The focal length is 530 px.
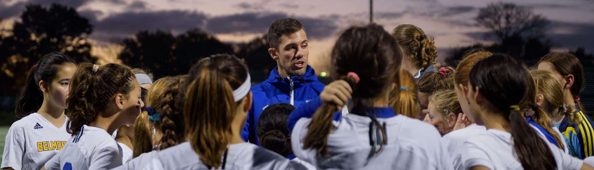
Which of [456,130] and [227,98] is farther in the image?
[456,130]

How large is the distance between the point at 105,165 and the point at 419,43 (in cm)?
257

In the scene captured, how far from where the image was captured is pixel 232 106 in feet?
7.70

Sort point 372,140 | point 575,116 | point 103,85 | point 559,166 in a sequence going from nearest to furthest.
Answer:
point 372,140 → point 559,166 → point 103,85 → point 575,116

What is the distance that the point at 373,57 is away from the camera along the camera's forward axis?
2.31 meters

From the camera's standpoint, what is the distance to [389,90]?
95.8 inches

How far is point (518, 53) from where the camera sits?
43.0m

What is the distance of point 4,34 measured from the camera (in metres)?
48.6

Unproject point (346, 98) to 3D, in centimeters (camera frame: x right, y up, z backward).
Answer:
(21, -6, -222)

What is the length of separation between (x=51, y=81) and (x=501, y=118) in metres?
3.44

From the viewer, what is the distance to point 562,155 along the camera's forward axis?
2807 millimetres

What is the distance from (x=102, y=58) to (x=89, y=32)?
4580mm

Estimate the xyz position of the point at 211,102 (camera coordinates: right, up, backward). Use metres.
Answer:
(-0.37, -0.08, -2.29)

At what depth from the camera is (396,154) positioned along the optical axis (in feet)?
7.38

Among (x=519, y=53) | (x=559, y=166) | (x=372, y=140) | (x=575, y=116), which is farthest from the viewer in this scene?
(x=519, y=53)

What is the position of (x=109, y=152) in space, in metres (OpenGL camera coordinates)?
(-1.07, -0.38, -3.02)

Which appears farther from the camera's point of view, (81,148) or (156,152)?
(81,148)

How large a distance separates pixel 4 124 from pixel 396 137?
29.9 m

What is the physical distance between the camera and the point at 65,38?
52563 millimetres

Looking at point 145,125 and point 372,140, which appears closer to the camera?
point 372,140

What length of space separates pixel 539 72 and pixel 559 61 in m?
0.79

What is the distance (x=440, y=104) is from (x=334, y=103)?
6.25 feet

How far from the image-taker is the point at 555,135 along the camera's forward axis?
10.3ft
